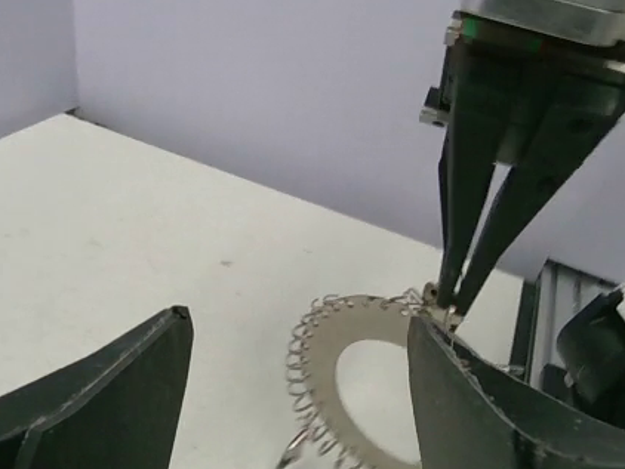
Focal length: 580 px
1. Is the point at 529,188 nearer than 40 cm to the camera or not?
Yes
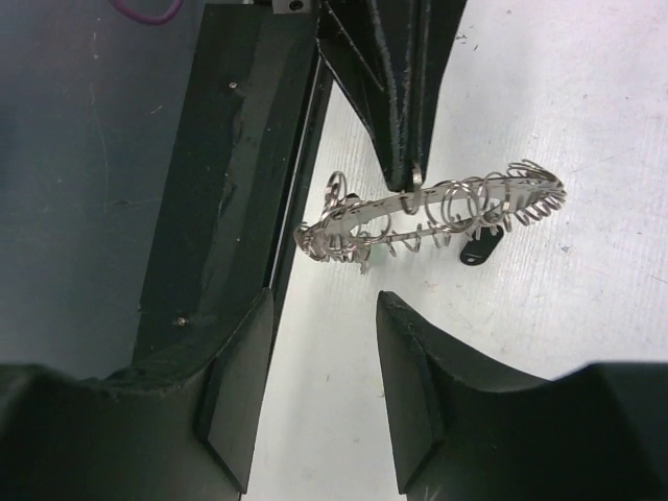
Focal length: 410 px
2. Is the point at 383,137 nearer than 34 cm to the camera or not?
Yes
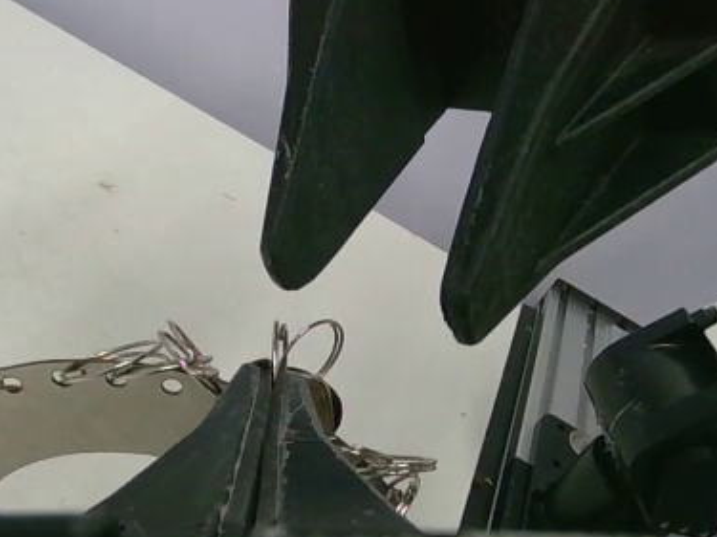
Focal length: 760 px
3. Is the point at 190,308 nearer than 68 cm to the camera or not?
Yes
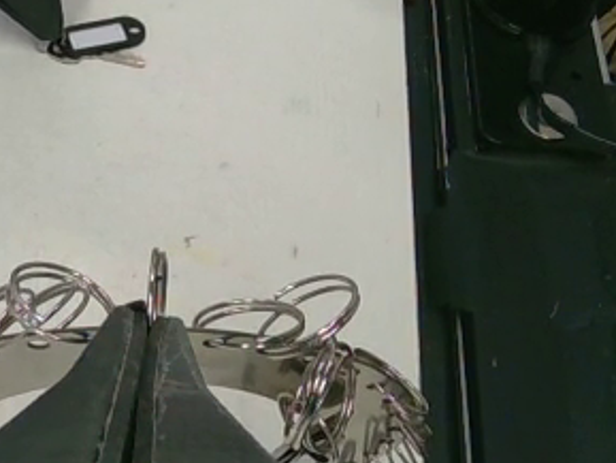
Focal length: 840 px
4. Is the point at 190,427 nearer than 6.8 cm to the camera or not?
No
